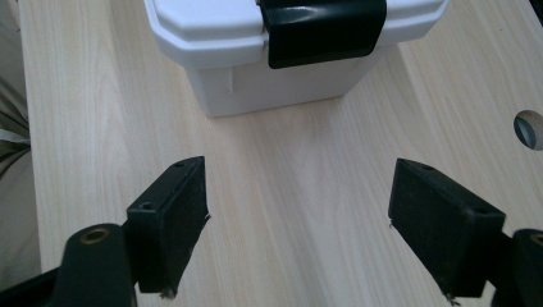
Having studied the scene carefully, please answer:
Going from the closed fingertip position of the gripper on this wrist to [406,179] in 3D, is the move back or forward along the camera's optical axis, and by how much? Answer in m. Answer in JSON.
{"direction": "back", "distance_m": 0.022}

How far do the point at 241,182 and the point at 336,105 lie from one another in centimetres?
12.9

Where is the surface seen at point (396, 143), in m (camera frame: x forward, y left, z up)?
(0.296, -0.133, 0.010)

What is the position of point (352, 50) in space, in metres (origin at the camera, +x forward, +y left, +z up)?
(0.162, -0.048, 0.060)

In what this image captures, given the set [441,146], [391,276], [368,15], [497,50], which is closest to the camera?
[368,15]

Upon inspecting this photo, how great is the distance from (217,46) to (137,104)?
0.530 ft

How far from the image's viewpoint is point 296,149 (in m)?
0.280

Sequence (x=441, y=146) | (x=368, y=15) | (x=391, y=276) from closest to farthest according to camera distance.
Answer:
(x=368, y=15), (x=391, y=276), (x=441, y=146)

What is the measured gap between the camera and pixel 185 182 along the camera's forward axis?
8.2 centimetres

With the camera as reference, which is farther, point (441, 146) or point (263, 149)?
point (441, 146)

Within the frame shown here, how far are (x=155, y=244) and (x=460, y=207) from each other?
0.247ft

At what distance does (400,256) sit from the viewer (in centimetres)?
26.9

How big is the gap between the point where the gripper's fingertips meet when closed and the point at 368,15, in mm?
99

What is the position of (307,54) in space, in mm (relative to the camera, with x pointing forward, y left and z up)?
(157, -21, 56)

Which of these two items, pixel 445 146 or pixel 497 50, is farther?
pixel 497 50

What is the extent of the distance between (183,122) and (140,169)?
6.0 centimetres

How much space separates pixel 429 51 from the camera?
330mm

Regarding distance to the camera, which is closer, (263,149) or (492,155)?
(263,149)

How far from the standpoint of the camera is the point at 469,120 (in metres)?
0.315

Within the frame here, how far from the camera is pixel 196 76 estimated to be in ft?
0.609

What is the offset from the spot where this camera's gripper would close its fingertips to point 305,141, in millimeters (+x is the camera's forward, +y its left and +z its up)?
(171, -26, 19)

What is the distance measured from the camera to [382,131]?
0.297m

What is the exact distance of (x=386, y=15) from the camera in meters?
0.152

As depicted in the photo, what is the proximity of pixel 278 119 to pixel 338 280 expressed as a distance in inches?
6.47

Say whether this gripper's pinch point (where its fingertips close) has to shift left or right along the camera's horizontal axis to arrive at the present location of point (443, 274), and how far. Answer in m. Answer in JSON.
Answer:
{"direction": "right", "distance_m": 0.037}

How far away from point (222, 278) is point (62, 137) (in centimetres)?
19.4

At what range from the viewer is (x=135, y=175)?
25.4 cm
